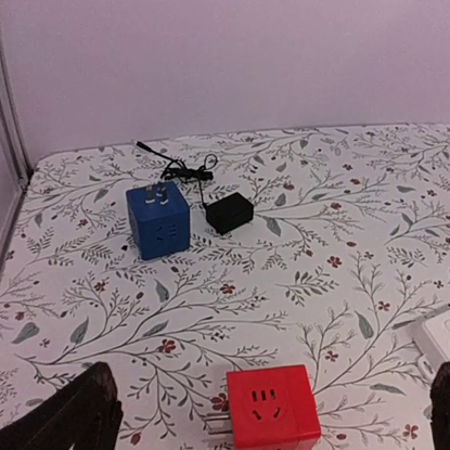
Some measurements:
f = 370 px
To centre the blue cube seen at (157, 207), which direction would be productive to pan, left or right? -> Left
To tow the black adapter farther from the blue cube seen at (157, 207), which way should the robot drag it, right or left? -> Right
